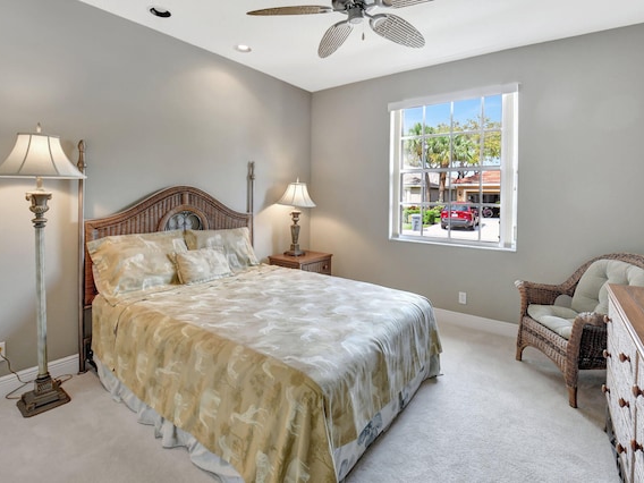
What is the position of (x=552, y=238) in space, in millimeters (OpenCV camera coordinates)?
(2132, -26, 3257)

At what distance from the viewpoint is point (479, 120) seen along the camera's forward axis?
3.68 m

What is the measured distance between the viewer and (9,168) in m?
2.19

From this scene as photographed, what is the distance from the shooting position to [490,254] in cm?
363

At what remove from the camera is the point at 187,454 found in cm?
193

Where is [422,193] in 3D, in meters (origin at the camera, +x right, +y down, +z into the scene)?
(1.17, -0.56, 4.17)

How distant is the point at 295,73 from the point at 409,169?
1.73m

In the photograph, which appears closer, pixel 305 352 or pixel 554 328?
pixel 305 352

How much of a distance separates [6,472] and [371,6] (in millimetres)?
3148

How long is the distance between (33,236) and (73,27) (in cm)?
156

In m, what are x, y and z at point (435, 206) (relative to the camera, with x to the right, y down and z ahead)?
(1.30, -0.39, 4.08)

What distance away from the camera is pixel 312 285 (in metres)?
3.00

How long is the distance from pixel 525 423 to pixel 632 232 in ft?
6.28

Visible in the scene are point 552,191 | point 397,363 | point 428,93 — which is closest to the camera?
point 397,363

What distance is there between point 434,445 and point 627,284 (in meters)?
1.89

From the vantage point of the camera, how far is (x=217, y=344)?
6.08ft

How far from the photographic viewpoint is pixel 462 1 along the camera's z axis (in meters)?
2.60

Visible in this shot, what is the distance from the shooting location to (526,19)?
2.83 metres

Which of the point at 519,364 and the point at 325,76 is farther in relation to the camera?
the point at 325,76

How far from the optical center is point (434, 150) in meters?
4.03

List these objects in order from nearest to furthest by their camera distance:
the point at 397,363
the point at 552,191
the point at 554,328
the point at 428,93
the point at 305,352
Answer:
the point at 305,352 < the point at 397,363 < the point at 554,328 < the point at 552,191 < the point at 428,93

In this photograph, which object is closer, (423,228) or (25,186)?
(25,186)

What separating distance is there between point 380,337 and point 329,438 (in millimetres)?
680
